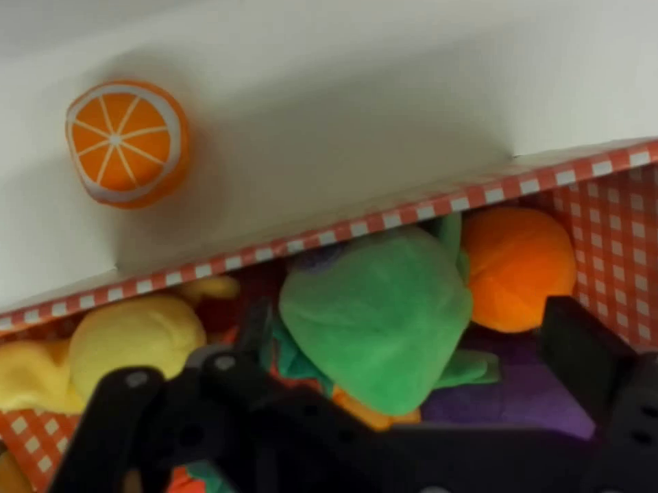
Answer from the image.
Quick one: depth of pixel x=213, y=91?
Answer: 23.7 cm
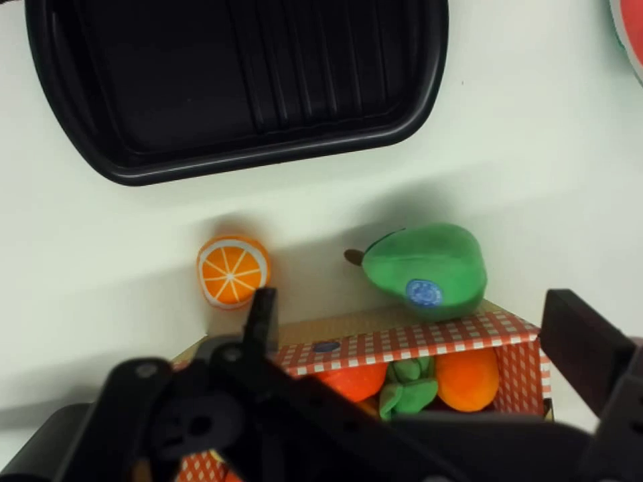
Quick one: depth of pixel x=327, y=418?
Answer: 8.6 cm
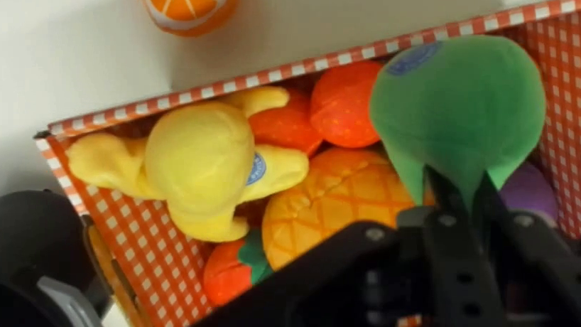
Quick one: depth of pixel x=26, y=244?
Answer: 34.0 cm
